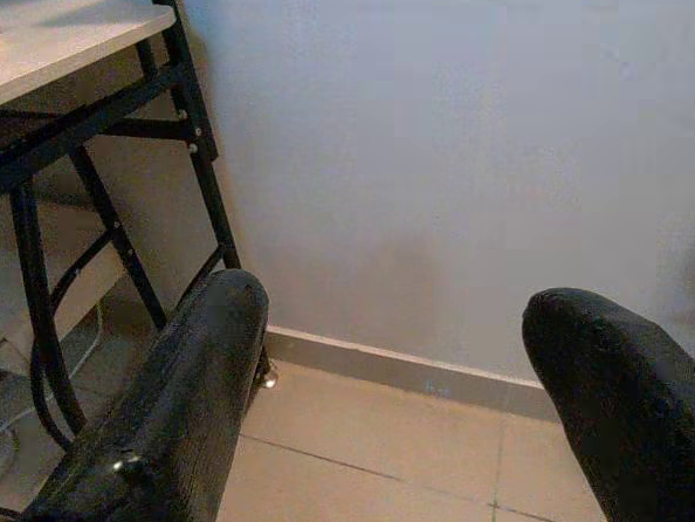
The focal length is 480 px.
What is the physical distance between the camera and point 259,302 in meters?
0.099

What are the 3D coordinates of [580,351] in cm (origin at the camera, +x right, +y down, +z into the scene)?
(3.9, 1.5, 7.9)

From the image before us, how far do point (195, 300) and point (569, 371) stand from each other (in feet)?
0.221

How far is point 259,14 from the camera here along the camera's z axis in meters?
0.554

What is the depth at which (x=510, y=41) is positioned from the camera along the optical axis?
49.1 cm

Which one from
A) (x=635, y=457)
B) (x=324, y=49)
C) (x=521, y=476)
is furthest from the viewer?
(x=521, y=476)

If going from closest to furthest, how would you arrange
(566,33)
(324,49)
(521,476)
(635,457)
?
(635,457) → (566,33) → (324,49) → (521,476)

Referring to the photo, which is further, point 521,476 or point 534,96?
point 521,476

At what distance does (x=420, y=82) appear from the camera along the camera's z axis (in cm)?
54.7

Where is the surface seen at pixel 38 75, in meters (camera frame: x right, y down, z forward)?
(-0.242, -0.145, 0.378)

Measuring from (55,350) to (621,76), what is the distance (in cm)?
66.0

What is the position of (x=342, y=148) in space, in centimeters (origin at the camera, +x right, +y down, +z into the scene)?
(-0.7, -14.9, 63.5)

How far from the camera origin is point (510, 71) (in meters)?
0.510

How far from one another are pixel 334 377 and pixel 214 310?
91.6 cm

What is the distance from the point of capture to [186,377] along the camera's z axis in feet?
0.211

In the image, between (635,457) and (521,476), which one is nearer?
(635,457)

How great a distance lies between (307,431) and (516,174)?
59.4cm

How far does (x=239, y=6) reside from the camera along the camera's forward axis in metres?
0.555

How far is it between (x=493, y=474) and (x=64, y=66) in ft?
2.689

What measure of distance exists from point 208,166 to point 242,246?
0.659ft

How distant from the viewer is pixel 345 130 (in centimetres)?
61.6

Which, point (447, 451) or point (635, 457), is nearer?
point (635, 457)

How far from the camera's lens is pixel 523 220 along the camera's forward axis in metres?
0.618
